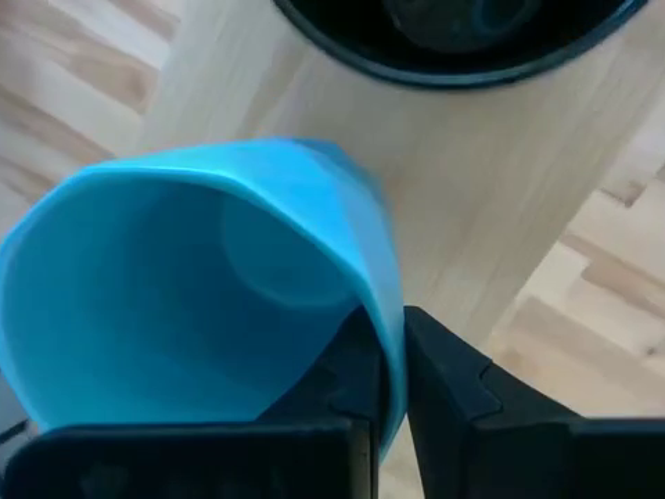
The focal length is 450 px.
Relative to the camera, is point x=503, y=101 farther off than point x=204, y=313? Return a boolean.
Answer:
True
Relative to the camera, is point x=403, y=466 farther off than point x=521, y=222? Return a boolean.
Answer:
True
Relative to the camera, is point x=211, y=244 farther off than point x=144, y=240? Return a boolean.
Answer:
True
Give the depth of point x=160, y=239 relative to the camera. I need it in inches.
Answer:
About 5.3 inches.
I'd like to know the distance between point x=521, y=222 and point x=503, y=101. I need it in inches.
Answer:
About 1.9 inches.
